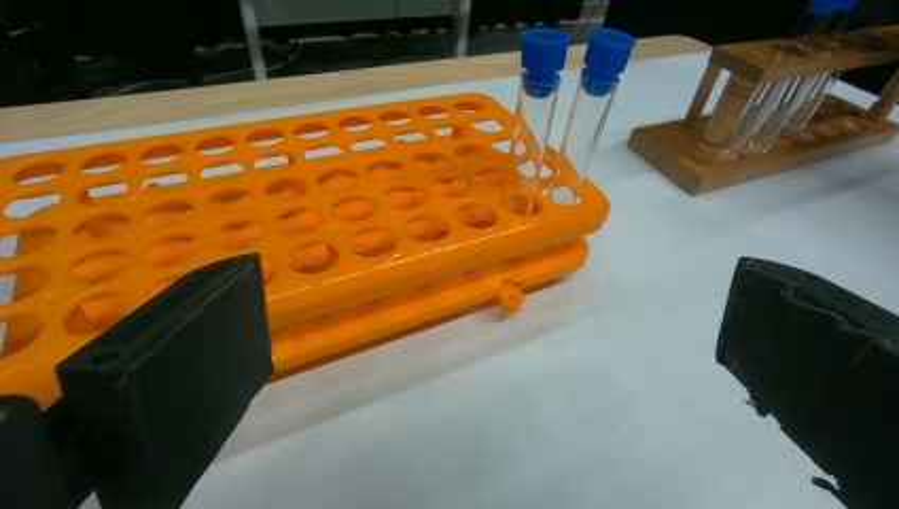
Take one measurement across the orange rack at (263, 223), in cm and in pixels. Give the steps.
Actual span ≈ 22.5 cm
Edge pixels: (13, 285), (608, 202)
Span in the image = sqrt((608 - 13)^2 + (285 - 202)^2) = 601 px
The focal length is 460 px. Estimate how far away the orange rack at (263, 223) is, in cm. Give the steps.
Depth = focal length * actual span / span in the image = 460 * 22.5 / 601 = 17.2 cm
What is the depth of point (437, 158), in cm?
22.7
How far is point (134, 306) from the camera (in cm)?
14.5
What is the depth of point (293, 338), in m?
0.170
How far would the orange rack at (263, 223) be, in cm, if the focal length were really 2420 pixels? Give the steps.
Depth = focal length * actual span / span in the image = 2420 * 22.5 / 601 = 90.6 cm
